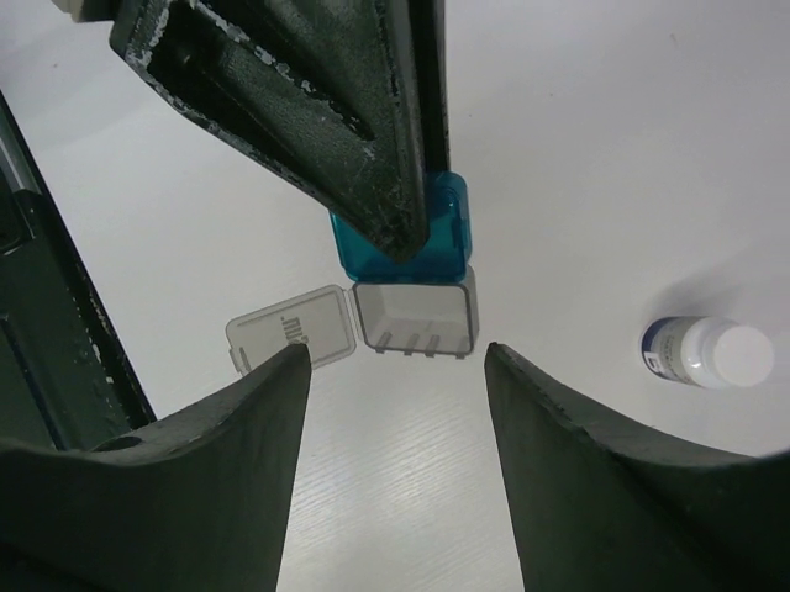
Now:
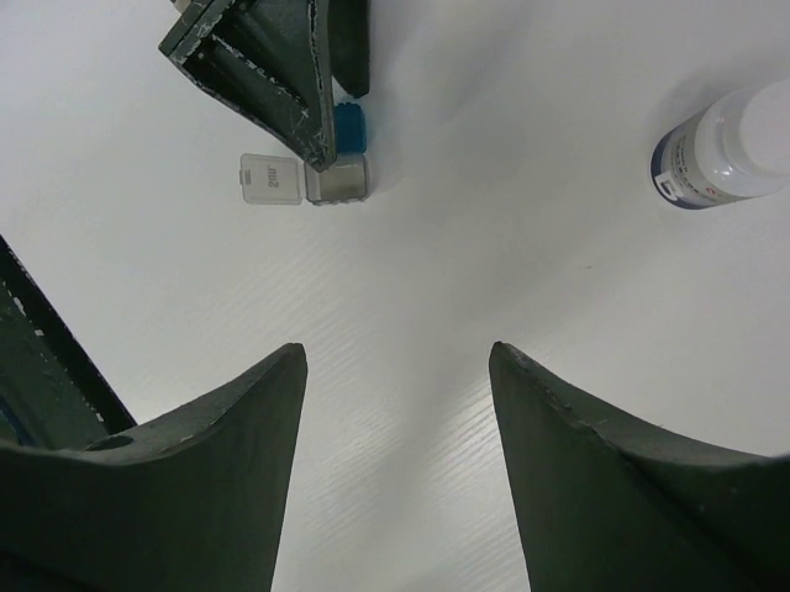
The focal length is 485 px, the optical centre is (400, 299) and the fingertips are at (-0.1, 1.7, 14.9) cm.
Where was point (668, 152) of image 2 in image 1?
[658, 340]
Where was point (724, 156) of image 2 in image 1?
[699, 357]
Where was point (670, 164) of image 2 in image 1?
[659, 350]
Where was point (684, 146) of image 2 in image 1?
[673, 343]
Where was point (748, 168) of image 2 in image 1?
[715, 373]
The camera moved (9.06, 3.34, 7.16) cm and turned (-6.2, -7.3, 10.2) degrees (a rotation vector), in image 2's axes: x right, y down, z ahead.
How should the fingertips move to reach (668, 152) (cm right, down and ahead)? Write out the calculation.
Match in image 1: (658, 340)
Lens distortion: small
Without the rotation = (658, 340) rotated by (6.2, 7.3, -10.2) degrees = (743, 233)
Disparity in y = 233 - 152 = 81 px
Pixels from centre = 233 - 299 = -66 px
Depth = (focal length · move down - pixels from centre · move ahead) / disparity = (485 · 3.34 - (-66) · 7.16) / 81 = (1619.9 - (-472.56)) / 81 = 2092.46 / 81 = 25.8 cm
Right of the camera ≈ 14.5 cm
Down from the camera ≈ -7.9 cm
Offset = (right, down, depth) - fingertips = (14.5, -7.9, 25.8) - (-0.1, 1.7, 14.9) = (14.6, -9.6, 10.9) cm
Between the fingers? no
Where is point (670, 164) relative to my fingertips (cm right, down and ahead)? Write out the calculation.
Match in image 1: (659, 350)
Lens distortion: small
Without the rotation = (659, 350) rotated by (6.2, 7.3, -10.2) degrees = (745, 243)
Disparity in y = 243 - 164 = 79 px
Pixels from centre = 243 - 299 = -56 px
Depth = (focal length · move down - pixels from centre · move ahead) / disparity = (485 · 3.34 - (-56) · 7.16) / 79 = (1619.9 - (-400.96)) / 79 = 2020.86 / 79 = 25.6 cm
Right of the camera ≈ 14.5 cm
Down from the camera ≈ -7.2 cm
Offset = (right, down, depth) - fingertips = (14.5, -7.2, 25.6) - (-0.1, 1.7, 14.9) = (14.6, -8.9, 10.7) cm
Between the fingers? no
